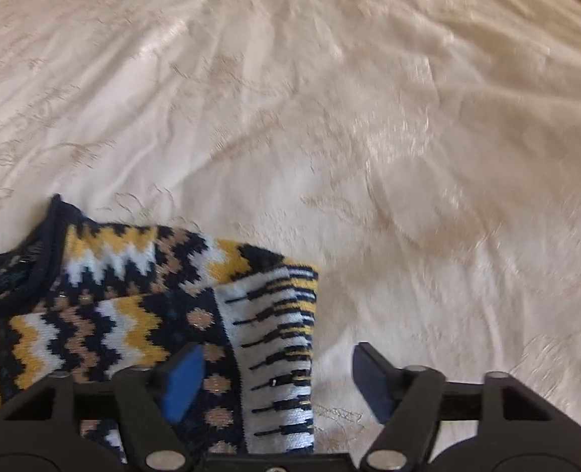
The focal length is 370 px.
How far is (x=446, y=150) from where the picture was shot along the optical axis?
0.23 meters

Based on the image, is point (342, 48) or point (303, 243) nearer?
point (303, 243)

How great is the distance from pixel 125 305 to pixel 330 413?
0.382 feet

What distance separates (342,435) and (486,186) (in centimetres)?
16.3

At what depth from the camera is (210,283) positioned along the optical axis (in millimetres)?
192

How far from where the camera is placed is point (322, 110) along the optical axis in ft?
0.87

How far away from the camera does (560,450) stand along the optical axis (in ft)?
0.15

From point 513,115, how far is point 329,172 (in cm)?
15.3

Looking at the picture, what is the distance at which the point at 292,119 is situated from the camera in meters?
0.26

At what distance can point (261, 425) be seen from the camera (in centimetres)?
15.0

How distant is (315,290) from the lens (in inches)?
7.30

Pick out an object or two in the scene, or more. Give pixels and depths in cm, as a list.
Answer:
- cream bedspread [324,111]: 26.4 cm

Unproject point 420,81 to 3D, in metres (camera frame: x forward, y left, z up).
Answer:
(0.286, -0.110, 0.132)

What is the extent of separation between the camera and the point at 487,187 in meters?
0.20

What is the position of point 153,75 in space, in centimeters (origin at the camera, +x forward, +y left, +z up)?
(30.6, 12.4, 15.1)

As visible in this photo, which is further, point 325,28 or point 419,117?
point 325,28

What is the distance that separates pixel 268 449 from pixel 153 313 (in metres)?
0.09

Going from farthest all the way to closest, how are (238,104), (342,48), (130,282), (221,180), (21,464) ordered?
(342,48) → (238,104) → (221,180) → (130,282) → (21,464)
